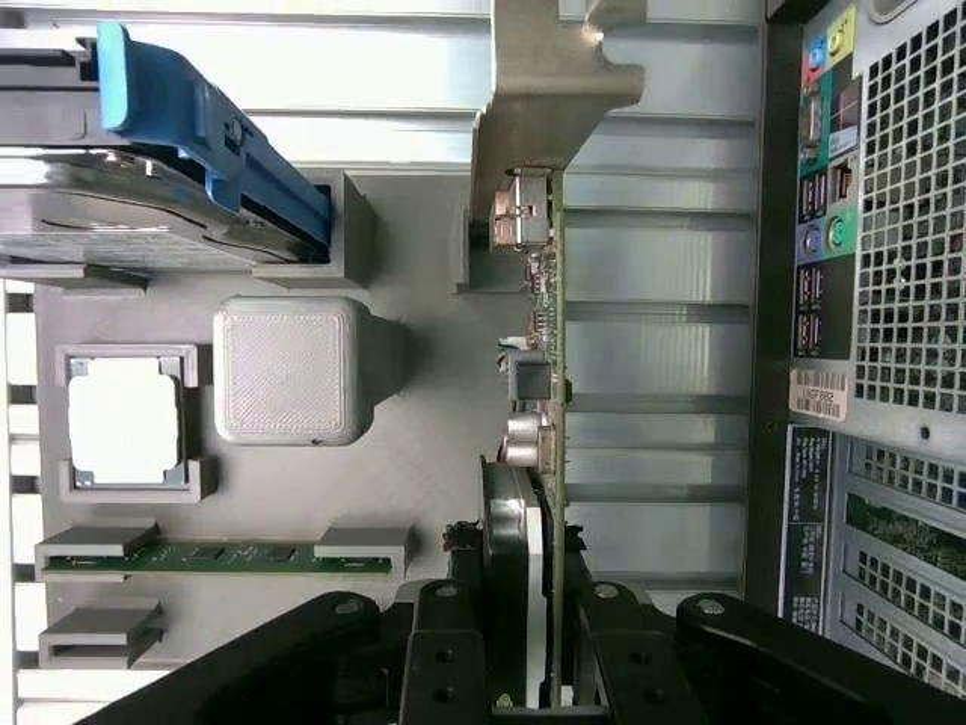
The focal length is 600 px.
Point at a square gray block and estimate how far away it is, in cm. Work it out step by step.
Location: (287, 370)
Opposite edges: (312, 296), (312, 444)
Size in the image = 444 - 296 = 148 px
Actual size ≈ 2.8 cm
Distance = focal length × actual size / size in the image = 600 × 2.8 / 148 = 11.4 cm
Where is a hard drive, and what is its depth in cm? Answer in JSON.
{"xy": [121, 212], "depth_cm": 12.8}
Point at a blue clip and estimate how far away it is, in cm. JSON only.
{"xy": [212, 129], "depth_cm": 11.1}
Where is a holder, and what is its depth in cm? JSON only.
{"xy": [366, 542], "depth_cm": 23.4}
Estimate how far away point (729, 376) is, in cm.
25.8
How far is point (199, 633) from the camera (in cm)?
25.6
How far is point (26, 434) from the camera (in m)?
0.26
